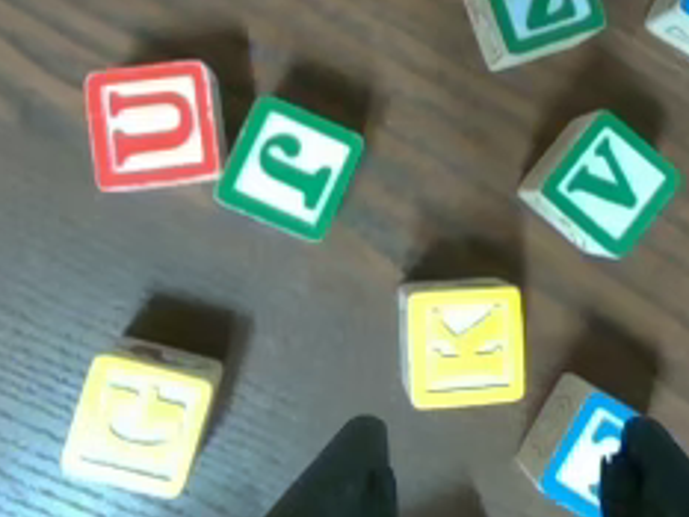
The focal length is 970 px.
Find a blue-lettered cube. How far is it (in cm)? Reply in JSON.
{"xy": [572, 459], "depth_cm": 25.5}
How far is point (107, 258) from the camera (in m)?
0.267
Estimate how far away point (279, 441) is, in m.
0.272
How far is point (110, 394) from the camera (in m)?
0.236
